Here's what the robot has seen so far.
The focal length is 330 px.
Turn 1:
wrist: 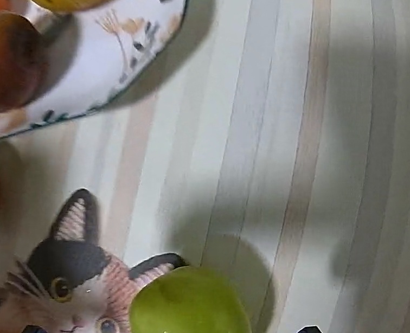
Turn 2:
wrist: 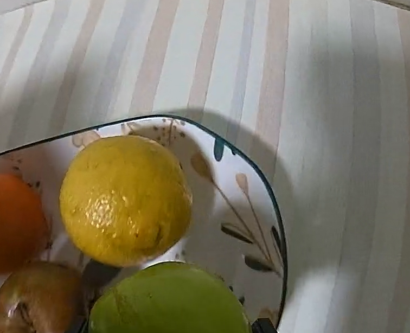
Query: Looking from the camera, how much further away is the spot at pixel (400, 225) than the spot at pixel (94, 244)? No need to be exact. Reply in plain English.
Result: 3 cm more distance.
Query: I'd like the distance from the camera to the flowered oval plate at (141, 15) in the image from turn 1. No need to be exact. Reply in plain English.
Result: Somewhere near 19 cm.
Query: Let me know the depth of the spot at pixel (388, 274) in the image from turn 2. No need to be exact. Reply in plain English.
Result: 16 cm from the camera.
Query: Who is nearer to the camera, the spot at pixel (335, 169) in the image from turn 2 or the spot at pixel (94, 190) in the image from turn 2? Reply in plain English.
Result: It looks like the spot at pixel (94, 190) in the image from turn 2 is nearer.
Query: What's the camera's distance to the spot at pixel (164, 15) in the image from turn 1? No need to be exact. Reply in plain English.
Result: Roughly 18 cm.
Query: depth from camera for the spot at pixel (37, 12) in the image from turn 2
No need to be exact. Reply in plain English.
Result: It's 27 cm away.
